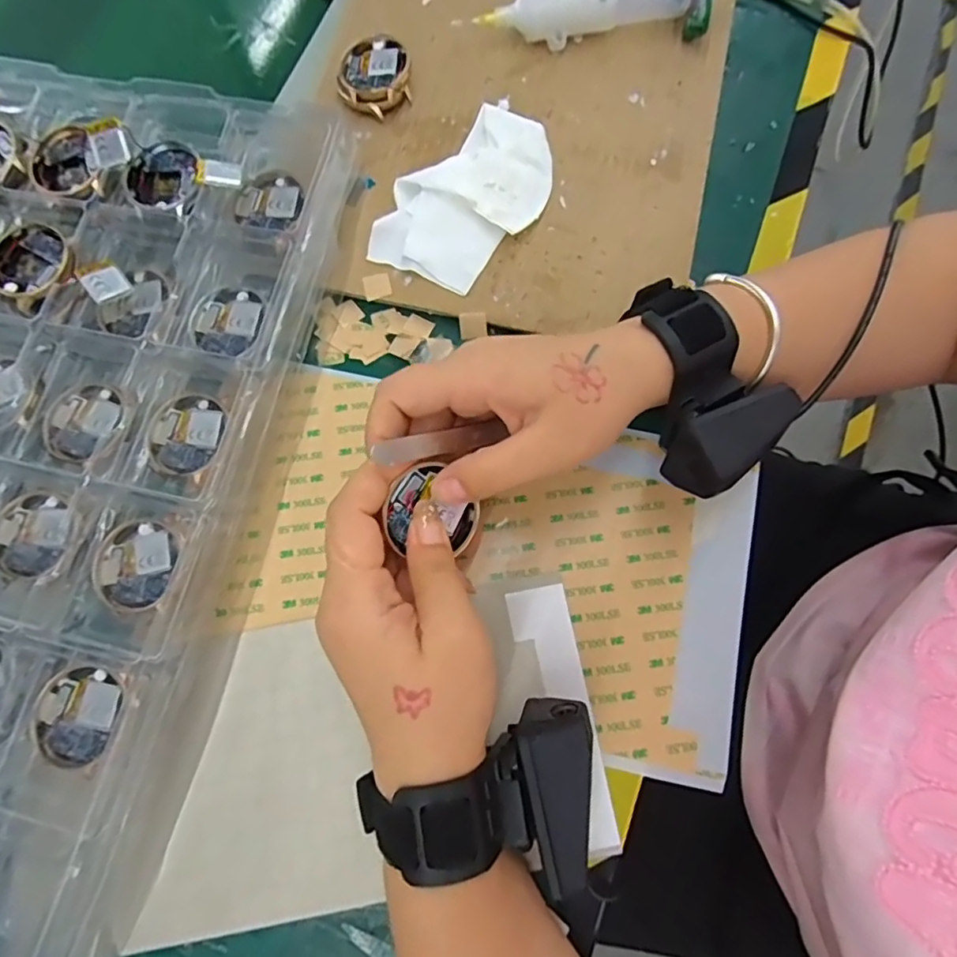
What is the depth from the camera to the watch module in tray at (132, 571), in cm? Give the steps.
Edges: (136, 522), (136, 610)
Actual size across the view ≈ 4.2 cm
Apparent size = 610 − 522 = 88 px
Focal length ≈ 570 px
Distance from the camera = focal length × actual size ÷ apparent size = 570 × 4.2 ÷ 88 = 27.2 cm
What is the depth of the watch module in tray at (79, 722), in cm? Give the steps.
Edges: (81, 667), (80, 766)
Actual size across the view ≈ 4.4 cm
Apparent size = √((81 − 80)² + (766 − 667)²) = 99 px
Distance from the camera = focal length × actual size ÷ apparent size = 570 × 4.4 ÷ 99 = 25.3 cm
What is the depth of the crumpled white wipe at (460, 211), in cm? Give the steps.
Edges: (537, 121), (399, 270)
Actual size across the view ≈ 11.8 cm
Apparent size = √((537 − 399)² + (270 − 121)²) = 203 px
Distance from the camera = focal length × actual size ÷ apparent size = 570 × 11.8 ÷ 203 = 33.1 cm
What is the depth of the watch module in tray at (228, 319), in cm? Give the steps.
Edges: (192, 322), (262, 322)
Actual size across the view ≈ 3.7 cm
Apparent size = 262 − 192 = 70 px
Distance from the camera = focal length × actual size ÷ apparent size = 570 × 3.7 ÷ 70 = 30.1 cm
